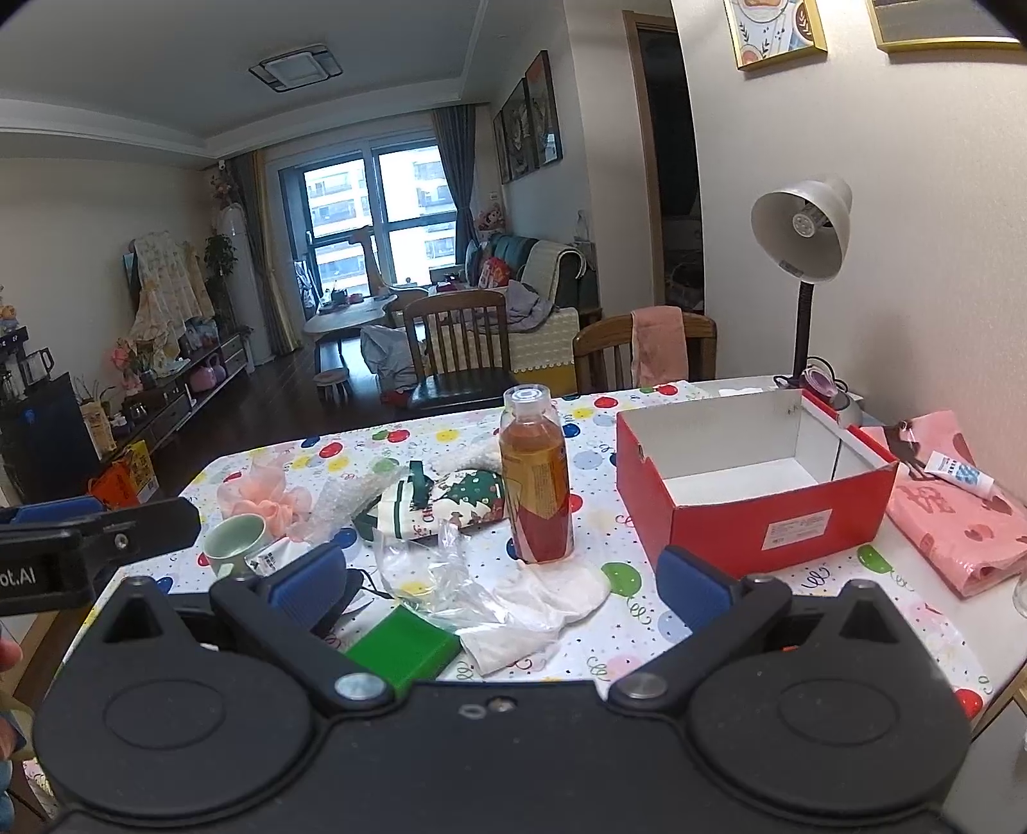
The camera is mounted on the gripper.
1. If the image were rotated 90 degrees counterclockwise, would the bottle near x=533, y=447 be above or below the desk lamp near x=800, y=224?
below
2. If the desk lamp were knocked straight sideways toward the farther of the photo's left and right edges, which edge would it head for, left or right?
left
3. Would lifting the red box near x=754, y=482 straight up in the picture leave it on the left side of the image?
no
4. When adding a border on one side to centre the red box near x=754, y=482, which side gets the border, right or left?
right
